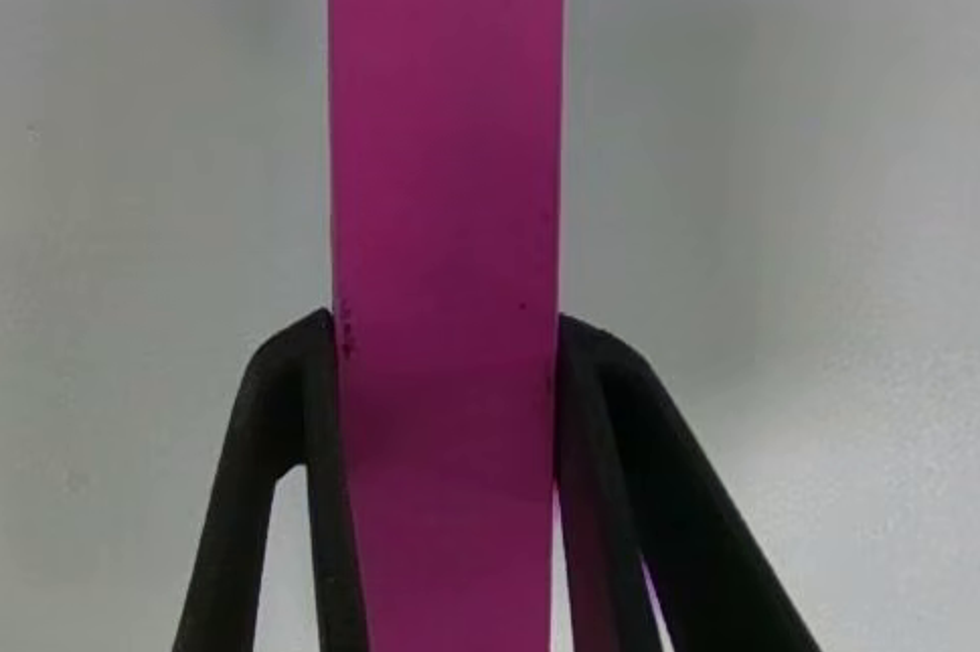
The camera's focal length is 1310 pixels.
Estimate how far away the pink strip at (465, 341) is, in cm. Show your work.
True span: about 2.0 cm
Endpoints: (337, 341), (557, 341)
Span in the image = 557 - 337 = 220 px
Distance from the camera = focal length * true span / span in the image = 1310 * 2.0 / 220 = 11.9 cm
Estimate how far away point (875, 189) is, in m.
0.148
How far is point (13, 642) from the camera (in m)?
0.167
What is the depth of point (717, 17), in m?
0.140
